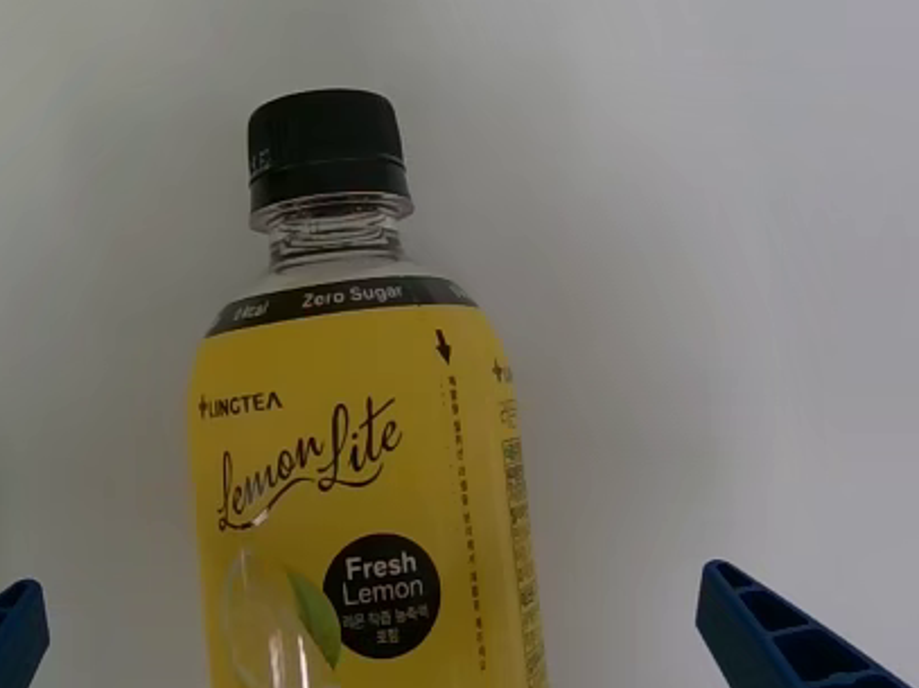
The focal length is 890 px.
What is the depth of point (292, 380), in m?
0.15
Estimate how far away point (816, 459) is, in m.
0.21
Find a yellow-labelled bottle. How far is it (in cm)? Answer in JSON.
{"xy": [380, 675], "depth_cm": 14.1}
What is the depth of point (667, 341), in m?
0.21
